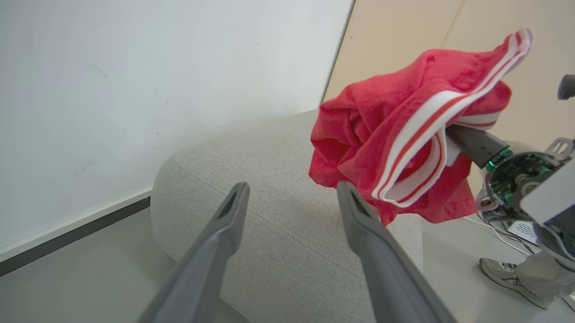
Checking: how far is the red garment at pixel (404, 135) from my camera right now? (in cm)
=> 13.5
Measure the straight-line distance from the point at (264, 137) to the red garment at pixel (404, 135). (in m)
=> 0.433
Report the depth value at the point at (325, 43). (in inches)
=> 50.8
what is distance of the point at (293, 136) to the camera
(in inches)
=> 23.2
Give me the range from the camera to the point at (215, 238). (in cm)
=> 7.6
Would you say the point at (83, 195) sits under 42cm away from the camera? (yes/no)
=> No.
